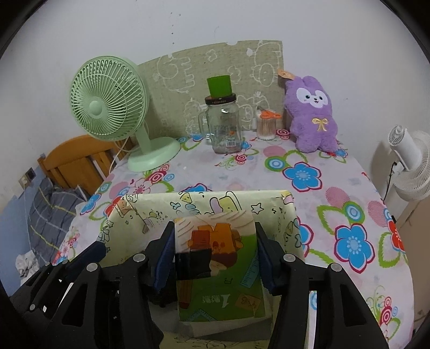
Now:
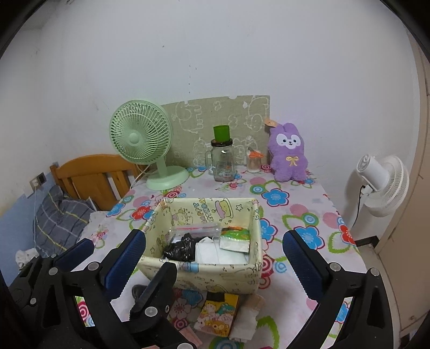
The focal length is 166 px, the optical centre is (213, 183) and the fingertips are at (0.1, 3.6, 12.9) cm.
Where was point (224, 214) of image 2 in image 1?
[228, 217]
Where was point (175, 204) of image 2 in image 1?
[142, 205]
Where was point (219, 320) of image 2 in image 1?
out of view
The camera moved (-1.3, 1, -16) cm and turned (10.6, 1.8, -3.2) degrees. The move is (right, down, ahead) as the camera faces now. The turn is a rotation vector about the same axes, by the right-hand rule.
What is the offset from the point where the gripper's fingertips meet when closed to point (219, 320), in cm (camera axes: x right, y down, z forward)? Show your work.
Match in image 1: out of view, so can't triangulate
Depth: about 17.6 cm
Right of the camera: about 0.8 cm
Down from the camera: about 19.5 cm
From the fingertips = (right, down, depth) - fingertips = (0.8, 19.5, 17.6) - (0.1, 3.6, 12.9) = (0.7, 15.9, 4.7) cm
Between the fingers? no
